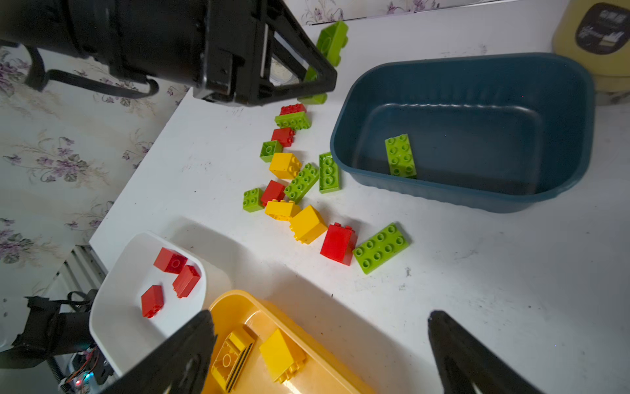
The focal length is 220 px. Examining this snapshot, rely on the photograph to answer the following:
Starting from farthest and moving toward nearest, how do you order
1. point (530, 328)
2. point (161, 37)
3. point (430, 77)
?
point (430, 77)
point (530, 328)
point (161, 37)

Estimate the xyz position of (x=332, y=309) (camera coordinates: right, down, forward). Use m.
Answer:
(0.016, 0.136, 0.280)

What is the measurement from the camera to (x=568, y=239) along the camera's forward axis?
216mm

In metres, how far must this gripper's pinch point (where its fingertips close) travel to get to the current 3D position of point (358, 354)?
0.201

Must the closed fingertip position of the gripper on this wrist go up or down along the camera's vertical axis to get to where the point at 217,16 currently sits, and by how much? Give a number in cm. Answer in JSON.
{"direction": "up", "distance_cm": 13.6}

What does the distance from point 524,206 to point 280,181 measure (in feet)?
1.061

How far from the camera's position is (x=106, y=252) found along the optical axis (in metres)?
0.537

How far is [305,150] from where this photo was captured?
0.400 metres

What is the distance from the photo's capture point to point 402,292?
0.256 metres

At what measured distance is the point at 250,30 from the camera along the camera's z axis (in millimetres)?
125

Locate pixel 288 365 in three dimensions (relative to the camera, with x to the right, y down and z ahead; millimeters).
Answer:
(-34, 175, 242)

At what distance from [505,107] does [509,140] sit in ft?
0.148

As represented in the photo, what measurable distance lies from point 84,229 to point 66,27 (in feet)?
2.538

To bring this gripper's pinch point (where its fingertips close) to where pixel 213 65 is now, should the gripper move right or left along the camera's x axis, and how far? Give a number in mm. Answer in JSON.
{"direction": "left", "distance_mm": 54}

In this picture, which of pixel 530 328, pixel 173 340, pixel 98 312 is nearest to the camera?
pixel 173 340

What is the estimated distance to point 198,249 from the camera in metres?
0.416

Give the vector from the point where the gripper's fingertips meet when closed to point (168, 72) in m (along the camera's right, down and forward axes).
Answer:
(-0.088, -0.119, 0.036)

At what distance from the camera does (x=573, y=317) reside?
0.196m

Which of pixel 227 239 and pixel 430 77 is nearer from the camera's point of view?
pixel 430 77

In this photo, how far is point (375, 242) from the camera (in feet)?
0.912

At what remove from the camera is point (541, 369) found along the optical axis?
0.193 metres

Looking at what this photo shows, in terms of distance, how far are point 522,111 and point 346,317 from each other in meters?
0.320

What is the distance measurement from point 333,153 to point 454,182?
154mm

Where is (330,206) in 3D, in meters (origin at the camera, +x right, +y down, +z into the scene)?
(0.017, 0.016, 0.335)

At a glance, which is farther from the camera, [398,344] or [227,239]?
[227,239]

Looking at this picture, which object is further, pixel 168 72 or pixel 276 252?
pixel 276 252

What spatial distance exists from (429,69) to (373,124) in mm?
100
